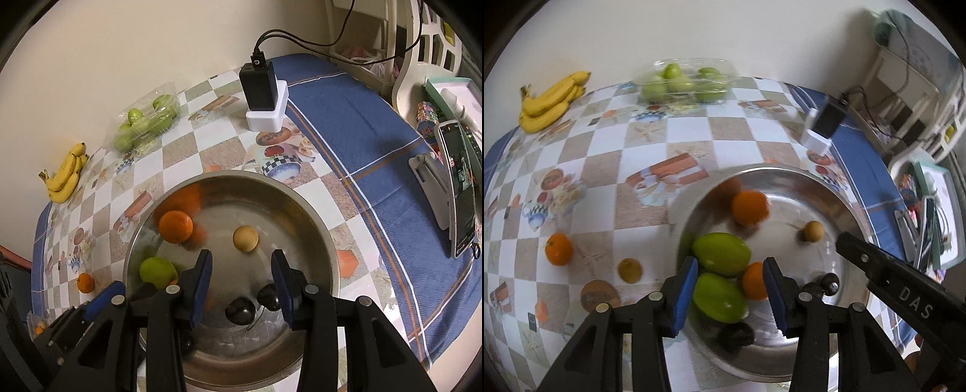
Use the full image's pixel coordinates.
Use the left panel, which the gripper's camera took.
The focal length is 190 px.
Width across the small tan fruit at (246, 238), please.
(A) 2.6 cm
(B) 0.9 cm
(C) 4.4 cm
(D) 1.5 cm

(A)

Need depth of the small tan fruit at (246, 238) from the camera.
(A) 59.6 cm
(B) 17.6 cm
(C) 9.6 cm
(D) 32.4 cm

(B)

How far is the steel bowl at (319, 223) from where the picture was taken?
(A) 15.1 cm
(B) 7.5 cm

(A)

